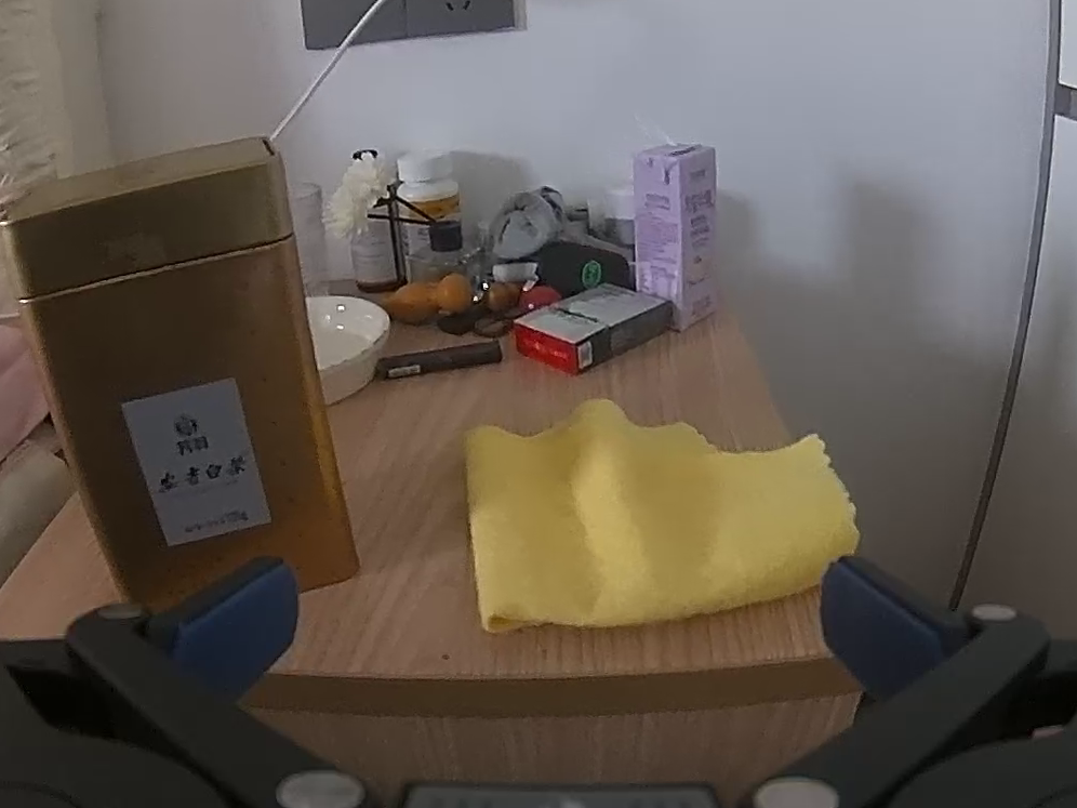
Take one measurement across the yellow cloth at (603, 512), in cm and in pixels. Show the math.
Physical span ≈ 16.4 cm
Edge pixels: (471, 524), (846, 492)
Apparent span = √((846 − 471)² + (524 − 492)²) = 376 px
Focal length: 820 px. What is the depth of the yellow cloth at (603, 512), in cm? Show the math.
Distance from the camera = focal length × physical span / apparent span = 820 × 16.4 / 376 = 35.8 cm
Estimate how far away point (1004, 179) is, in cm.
65.3
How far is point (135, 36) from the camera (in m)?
0.60
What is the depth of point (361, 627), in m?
0.32
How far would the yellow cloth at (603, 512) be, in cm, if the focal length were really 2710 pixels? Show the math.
Distance from the camera = focal length × physical span / apparent span = 2710 × 16.4 / 376 = 118.2 cm
